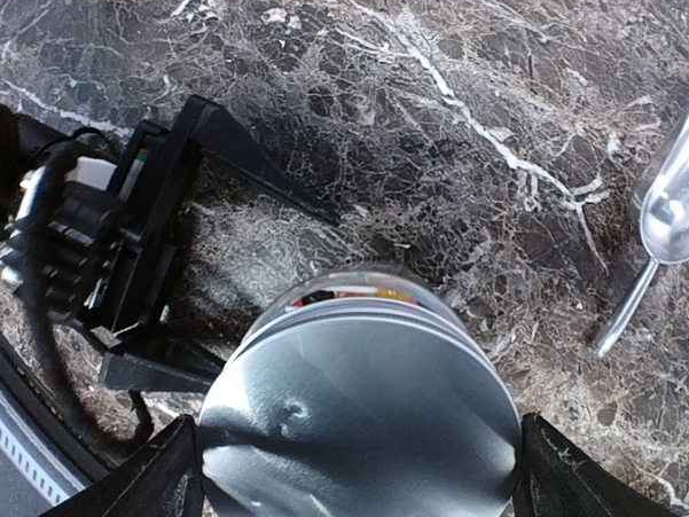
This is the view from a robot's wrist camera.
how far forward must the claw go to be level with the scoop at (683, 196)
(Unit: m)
0.091
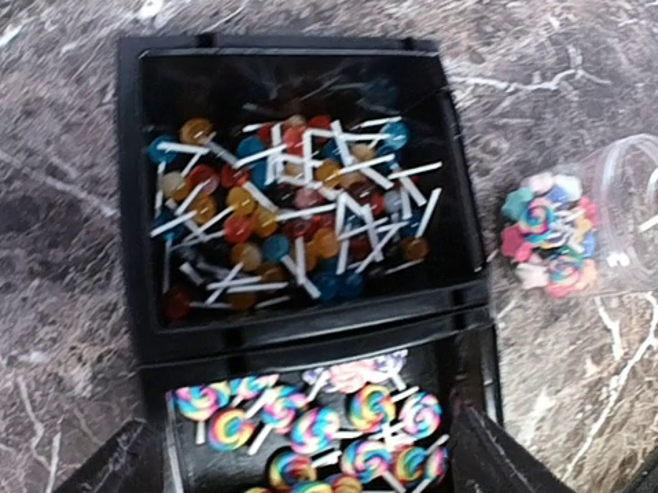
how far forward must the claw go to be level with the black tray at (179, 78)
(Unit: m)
0.132
